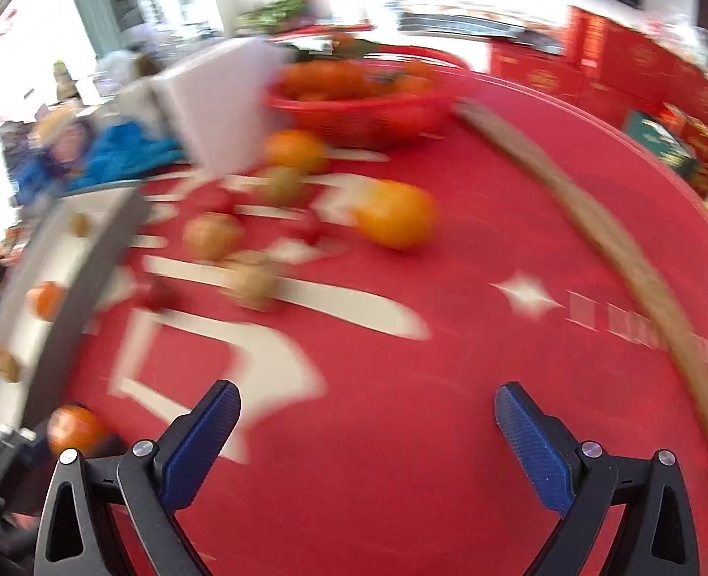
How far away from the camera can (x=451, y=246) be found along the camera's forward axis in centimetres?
15.1

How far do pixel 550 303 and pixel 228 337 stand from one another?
0.514 feet

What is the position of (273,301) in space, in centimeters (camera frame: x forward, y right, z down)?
(14.8, -4.0, 0.6)

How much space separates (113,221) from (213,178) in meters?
0.089

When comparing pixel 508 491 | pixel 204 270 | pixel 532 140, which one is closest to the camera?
pixel 508 491

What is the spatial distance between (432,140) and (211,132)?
16.2 centimetres

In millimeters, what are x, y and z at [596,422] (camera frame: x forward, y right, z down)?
(92, 103, 57)

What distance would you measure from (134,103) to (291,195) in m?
0.226

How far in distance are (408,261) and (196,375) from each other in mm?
118

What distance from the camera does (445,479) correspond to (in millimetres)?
95

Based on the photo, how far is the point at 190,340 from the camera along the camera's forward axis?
0.469 ft

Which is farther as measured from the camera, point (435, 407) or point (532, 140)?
point (532, 140)

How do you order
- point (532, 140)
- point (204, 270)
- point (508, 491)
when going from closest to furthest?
point (508, 491), point (204, 270), point (532, 140)

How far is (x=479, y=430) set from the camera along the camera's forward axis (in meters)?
0.103

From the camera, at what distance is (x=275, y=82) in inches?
7.88

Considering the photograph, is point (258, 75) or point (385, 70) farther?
point (385, 70)

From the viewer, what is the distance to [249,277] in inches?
5.27

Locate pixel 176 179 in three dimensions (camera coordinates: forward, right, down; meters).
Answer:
(0.238, -0.164, -0.100)

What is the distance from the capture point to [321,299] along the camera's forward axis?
0.476 feet

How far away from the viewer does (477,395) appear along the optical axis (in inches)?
4.34

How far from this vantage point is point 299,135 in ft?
0.590

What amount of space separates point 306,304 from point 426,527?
0.110 metres

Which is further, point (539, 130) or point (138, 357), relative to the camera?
point (539, 130)
